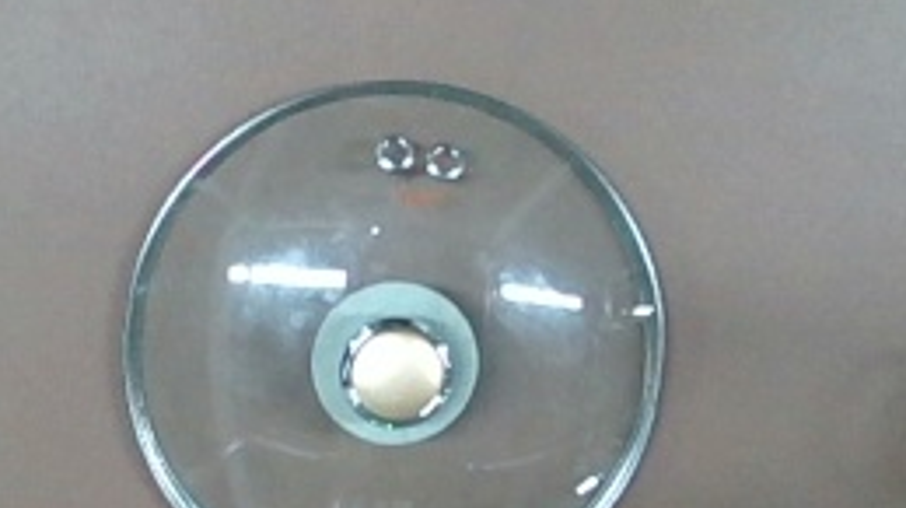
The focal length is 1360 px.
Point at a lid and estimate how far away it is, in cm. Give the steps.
Position in the image: (393, 320)
Edge pixels: (127, 317), (659, 376)
Size in pixels = √((659 − 127)² + (376 − 317)²) = 535 px
Actual size ≈ 23.9 cm
Distance = focal length × actual size / size in pixels = 1360 × 23.9 / 535 = 60.8 cm
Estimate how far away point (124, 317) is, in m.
0.61
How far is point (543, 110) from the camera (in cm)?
59.0
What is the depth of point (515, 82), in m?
0.59
